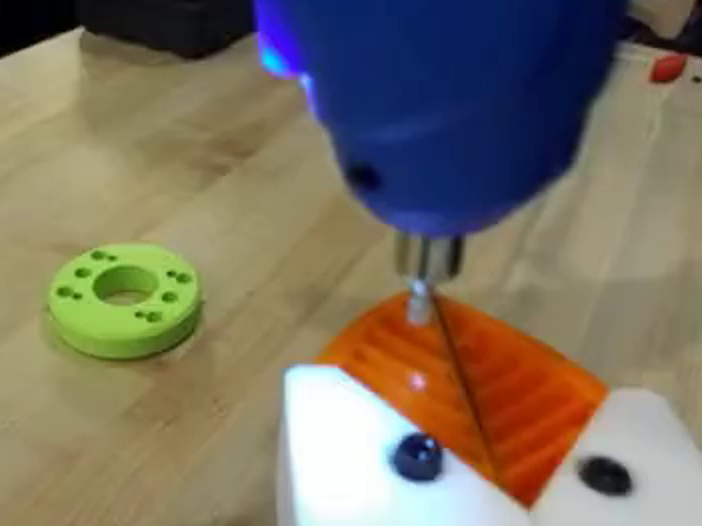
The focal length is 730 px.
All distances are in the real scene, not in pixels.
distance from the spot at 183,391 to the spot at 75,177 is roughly 24.6 centimeters
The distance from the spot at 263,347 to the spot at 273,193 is 17.3 centimeters.
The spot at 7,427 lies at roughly 34.5 centimeters from the camera.
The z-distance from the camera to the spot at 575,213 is 59.0 centimeters.
